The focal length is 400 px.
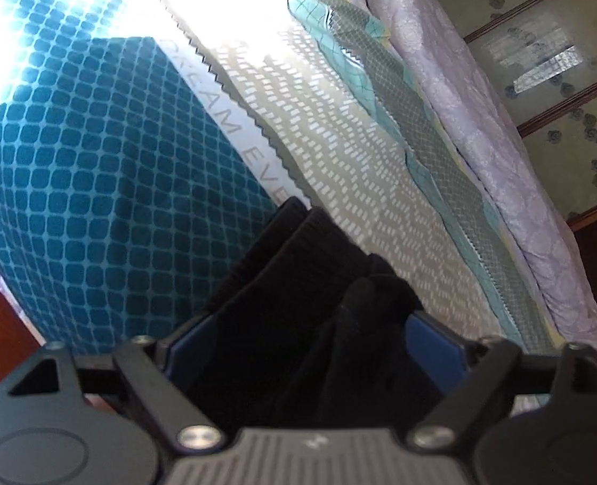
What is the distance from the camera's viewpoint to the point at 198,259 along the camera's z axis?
21.0 centimetres

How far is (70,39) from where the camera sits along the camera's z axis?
0.187m

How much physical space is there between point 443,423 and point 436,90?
1085 millimetres

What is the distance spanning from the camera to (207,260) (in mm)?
213

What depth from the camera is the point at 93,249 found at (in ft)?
0.557

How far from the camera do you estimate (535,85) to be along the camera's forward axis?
1.831m

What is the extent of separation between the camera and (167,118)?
229mm

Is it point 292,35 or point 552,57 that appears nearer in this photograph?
point 292,35

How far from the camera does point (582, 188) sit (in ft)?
6.302

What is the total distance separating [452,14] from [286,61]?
6.657 ft

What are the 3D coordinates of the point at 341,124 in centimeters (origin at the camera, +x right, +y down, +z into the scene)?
(4.9, -13.6, 44.3)

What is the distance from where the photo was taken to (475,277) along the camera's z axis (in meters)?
0.598

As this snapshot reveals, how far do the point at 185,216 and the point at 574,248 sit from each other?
168.3cm

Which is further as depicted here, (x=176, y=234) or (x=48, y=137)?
(x=176, y=234)

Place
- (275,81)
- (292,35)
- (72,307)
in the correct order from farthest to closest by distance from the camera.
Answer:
(292,35) → (275,81) → (72,307)

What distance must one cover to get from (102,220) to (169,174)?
5.4cm

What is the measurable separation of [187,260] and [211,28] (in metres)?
0.234

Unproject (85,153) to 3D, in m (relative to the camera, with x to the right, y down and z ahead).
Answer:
(-0.108, -0.044, 0.177)

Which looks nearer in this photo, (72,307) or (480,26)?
(72,307)

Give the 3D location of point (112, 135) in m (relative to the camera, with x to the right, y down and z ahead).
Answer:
(-0.100, -0.056, 0.191)

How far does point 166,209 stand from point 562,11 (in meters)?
2.399

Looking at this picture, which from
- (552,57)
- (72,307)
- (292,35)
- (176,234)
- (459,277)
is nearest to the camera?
(72,307)

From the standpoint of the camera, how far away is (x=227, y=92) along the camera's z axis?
0.297 meters
